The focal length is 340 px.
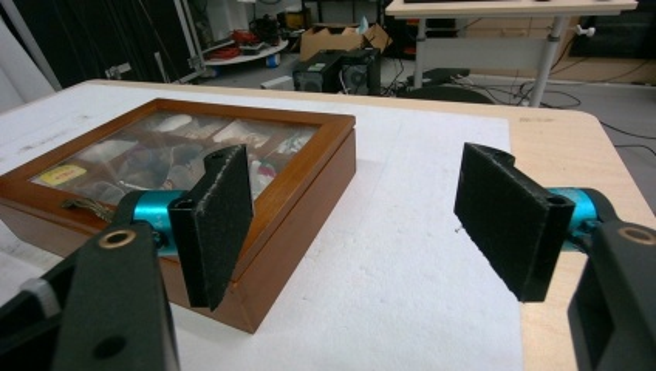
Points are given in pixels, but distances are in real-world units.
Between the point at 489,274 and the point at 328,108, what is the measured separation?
327mm

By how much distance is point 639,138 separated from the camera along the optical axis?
1.55 m

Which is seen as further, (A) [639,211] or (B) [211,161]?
(A) [639,211]

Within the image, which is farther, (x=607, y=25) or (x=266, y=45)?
(x=266, y=45)

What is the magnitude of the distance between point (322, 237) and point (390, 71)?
243.8cm

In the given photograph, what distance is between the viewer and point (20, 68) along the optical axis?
1600 millimetres

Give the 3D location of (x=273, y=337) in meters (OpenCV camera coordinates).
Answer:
(-0.035, 0.097, 0.212)

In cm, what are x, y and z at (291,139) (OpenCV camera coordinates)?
(-3.3, -4.2, 31.1)

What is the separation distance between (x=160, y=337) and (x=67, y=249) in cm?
28.6

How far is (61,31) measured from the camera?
5.756 feet

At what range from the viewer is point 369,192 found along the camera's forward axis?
1.061ft

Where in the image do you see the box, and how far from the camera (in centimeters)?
[296, 203], 23.7 centimeters

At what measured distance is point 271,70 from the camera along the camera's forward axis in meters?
2.96

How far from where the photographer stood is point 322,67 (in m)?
1.74

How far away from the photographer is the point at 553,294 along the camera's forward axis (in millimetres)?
230

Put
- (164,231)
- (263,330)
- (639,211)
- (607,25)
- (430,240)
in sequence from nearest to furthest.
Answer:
(164,231) → (263,330) → (430,240) → (639,211) → (607,25)

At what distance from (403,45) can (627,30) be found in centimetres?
138.5

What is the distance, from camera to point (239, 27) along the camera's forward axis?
297.4 centimetres
